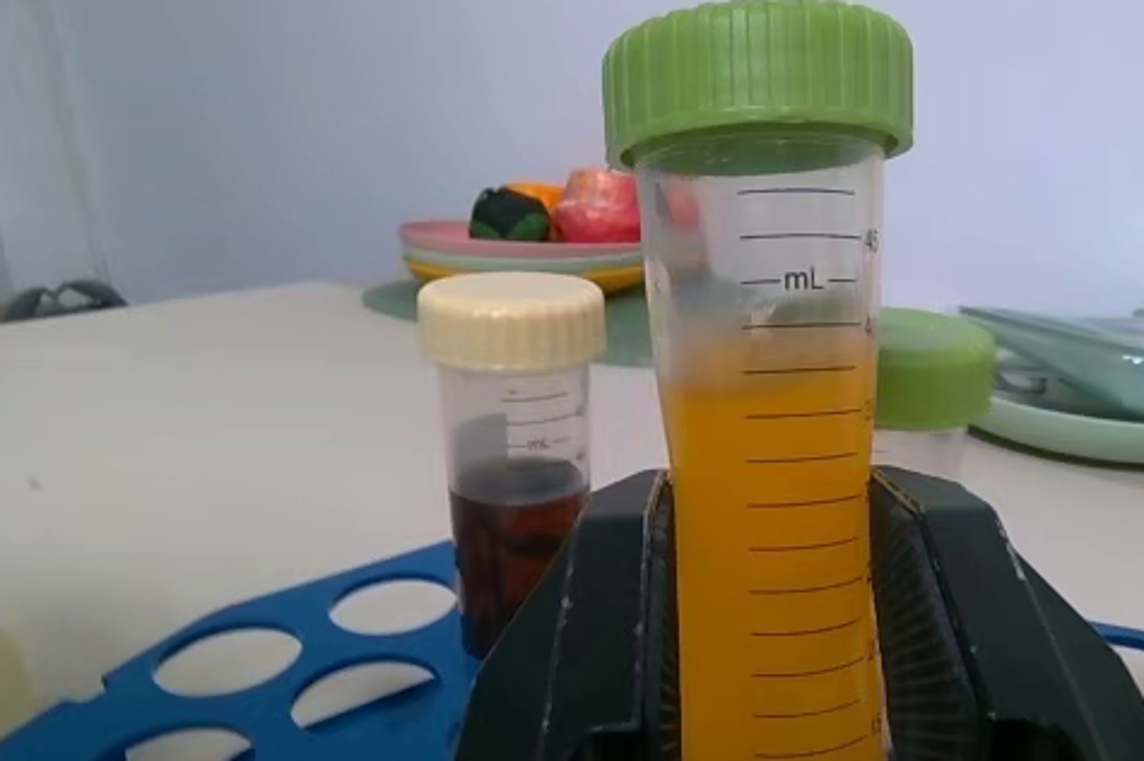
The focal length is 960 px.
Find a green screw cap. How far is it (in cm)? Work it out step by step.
Position in the image: (755, 59)
Edge pixels: (602, 86), (910, 72)
Span in the image = √((910 − 602)² + (86 − 72)²) = 308 px
True span ≈ 2.9 cm
Distance from the camera = focal length × true span ÷ span in the image = 960 × 2.9 ÷ 308 = 9.0 cm
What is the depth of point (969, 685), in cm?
6.8
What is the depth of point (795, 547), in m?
0.102
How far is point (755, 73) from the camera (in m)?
0.083
